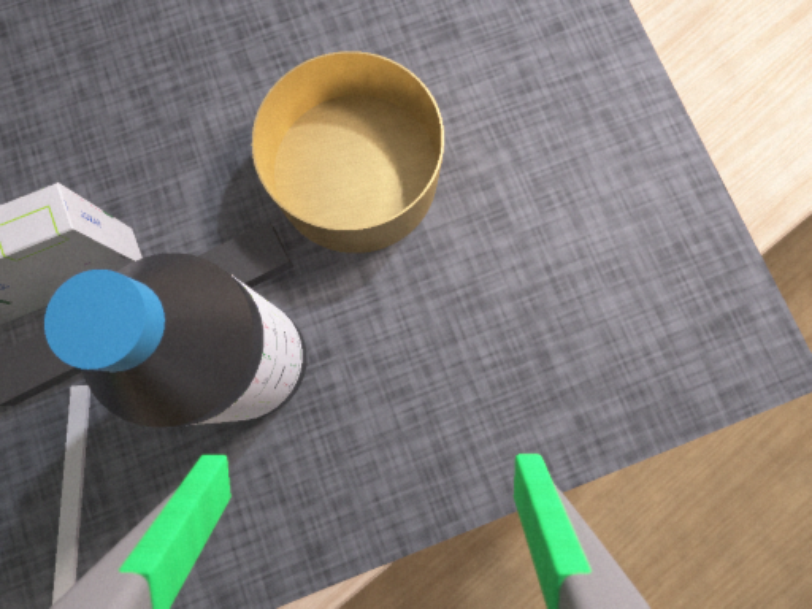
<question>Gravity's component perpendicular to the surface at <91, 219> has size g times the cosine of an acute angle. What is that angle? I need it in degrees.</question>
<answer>90</answer>
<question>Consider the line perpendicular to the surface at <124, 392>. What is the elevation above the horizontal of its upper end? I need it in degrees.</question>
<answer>33</answer>
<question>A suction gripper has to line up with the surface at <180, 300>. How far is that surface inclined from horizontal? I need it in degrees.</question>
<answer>57</answer>
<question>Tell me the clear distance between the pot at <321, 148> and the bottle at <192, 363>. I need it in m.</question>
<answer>0.04</answer>
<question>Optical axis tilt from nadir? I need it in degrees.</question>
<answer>10</answer>
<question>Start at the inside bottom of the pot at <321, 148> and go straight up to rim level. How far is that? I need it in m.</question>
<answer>0.04</answer>
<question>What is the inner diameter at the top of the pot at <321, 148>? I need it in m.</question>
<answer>0.10</answer>
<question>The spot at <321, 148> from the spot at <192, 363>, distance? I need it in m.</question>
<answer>0.18</answer>
